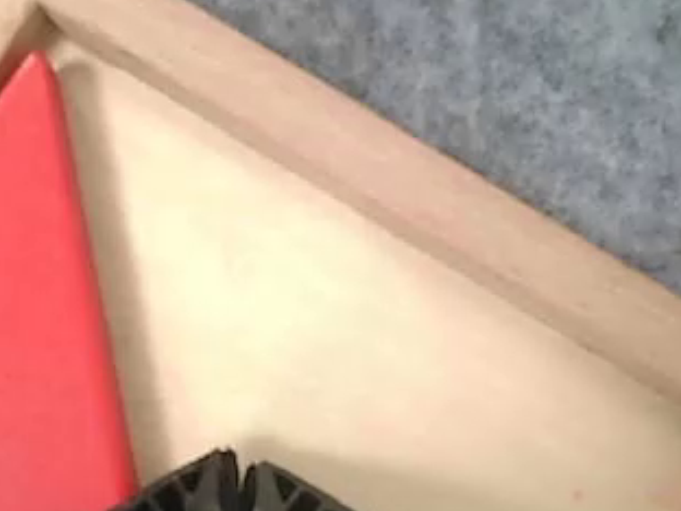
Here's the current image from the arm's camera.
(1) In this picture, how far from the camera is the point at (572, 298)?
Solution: 0.134 meters
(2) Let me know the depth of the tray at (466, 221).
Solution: 0.135 meters
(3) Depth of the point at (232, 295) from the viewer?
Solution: 0.141 meters
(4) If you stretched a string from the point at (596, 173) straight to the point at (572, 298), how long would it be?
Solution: 0.019 meters
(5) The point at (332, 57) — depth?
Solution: 0.144 meters
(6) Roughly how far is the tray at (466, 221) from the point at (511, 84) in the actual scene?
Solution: 0.023 meters
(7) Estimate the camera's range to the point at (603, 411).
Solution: 0.139 meters
